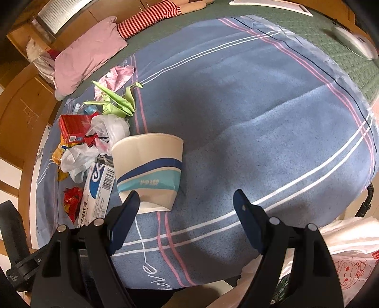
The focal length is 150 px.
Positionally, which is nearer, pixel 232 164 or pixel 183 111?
pixel 232 164

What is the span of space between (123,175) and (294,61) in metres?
0.34

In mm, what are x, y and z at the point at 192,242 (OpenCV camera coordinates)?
(5, 94, 135)

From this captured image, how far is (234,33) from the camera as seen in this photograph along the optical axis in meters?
0.28

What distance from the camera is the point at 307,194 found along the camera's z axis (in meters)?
0.11

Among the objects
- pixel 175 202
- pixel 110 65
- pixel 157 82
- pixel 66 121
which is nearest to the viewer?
pixel 175 202

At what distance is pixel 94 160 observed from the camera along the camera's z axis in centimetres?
20.6

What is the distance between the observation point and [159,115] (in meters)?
0.23

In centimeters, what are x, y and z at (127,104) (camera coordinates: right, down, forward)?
(-11.0, -9.1, 24.1)

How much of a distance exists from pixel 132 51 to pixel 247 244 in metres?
0.69

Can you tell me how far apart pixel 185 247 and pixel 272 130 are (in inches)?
6.65

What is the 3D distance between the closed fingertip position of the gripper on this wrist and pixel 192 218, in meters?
0.04

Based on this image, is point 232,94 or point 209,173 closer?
point 209,173

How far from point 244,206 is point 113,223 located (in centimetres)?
8.4

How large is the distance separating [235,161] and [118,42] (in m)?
0.86

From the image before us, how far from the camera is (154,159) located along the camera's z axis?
0.15 metres

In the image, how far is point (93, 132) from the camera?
19.3 centimetres

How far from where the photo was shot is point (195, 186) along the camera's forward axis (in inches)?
6.28

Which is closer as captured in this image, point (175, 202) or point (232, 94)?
point (175, 202)

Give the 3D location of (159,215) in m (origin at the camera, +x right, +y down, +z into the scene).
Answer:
(-0.033, 0.072, 0.159)

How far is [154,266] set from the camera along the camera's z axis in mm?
135

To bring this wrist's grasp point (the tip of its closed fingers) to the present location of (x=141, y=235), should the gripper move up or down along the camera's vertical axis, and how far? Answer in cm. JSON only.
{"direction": "down", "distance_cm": 6.5}

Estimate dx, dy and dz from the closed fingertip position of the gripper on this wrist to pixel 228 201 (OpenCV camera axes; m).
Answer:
(0.041, 0.013, 0.012)

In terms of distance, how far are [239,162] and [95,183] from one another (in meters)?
0.21

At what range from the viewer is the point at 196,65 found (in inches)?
10.11

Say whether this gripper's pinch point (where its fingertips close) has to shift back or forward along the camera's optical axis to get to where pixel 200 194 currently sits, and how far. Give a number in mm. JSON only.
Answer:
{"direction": "forward", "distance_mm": 25}

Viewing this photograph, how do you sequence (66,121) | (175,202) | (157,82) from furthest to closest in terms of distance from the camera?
(157,82), (66,121), (175,202)
